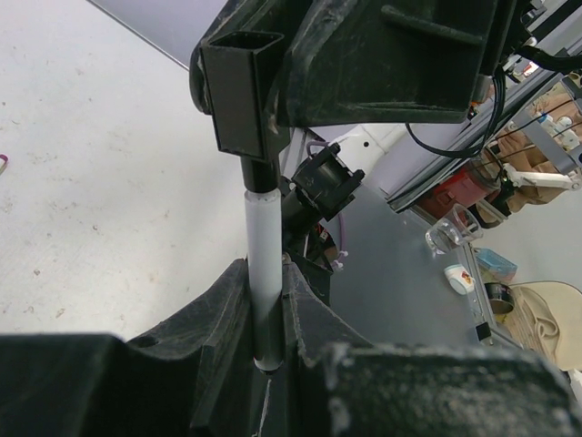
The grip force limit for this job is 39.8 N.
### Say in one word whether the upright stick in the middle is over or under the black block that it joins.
Under

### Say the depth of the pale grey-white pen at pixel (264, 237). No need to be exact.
4 inches

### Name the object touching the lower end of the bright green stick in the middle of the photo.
The stick is white, not green.

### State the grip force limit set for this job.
39.8 N

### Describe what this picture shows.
A slim white pen-like stick hangs from a black block above dark gripper fingers, with a pale surface on the left and a robot arm, cups and clutter in the background.

